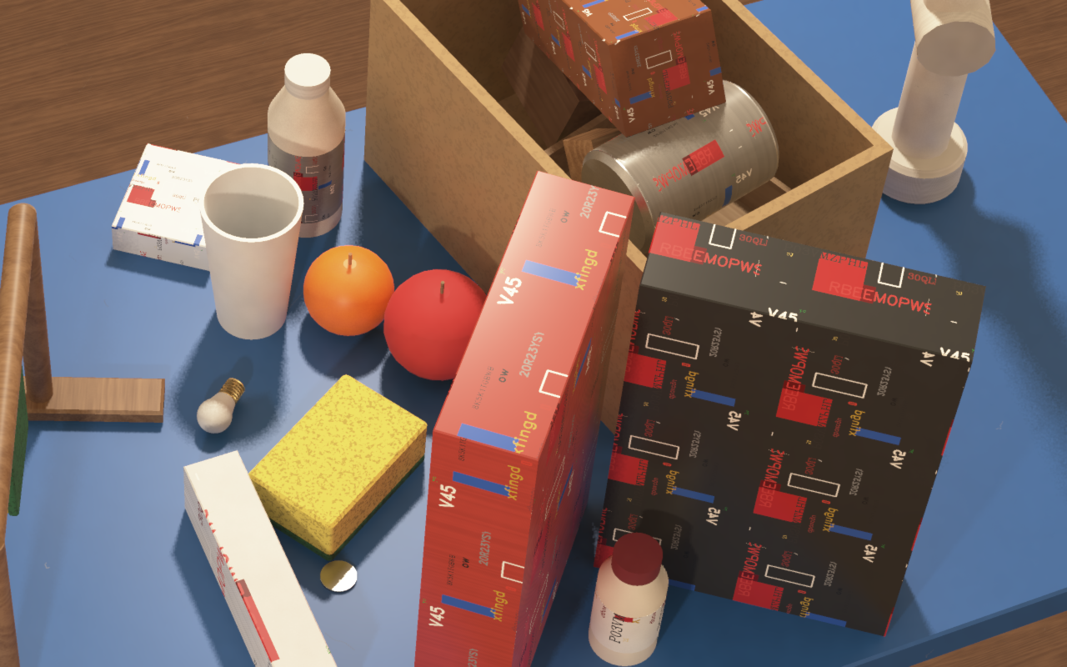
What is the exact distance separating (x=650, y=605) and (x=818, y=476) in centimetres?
13.1

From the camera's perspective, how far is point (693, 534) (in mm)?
1765

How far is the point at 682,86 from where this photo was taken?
70.85 inches

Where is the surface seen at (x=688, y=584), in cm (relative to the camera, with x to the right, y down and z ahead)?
(9.9, 15.9, 180.7)

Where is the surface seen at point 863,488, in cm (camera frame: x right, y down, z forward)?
(19.5, 9.2, 169.0)

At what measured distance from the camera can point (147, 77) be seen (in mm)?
3076

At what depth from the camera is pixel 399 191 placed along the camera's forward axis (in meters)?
1.99

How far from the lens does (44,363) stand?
5.978ft

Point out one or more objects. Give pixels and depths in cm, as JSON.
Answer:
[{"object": "box", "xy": [166, 207], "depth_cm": 194.5}]

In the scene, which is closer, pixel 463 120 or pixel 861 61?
pixel 463 120

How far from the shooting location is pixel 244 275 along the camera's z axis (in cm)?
184.9

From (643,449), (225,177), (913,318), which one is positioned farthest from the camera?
(225,177)

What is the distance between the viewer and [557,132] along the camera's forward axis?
1941 mm

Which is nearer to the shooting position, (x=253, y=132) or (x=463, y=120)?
(x=463, y=120)

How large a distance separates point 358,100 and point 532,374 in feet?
5.20

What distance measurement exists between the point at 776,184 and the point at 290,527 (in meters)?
0.40

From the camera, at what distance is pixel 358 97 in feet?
10.10

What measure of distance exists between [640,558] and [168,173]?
473 mm
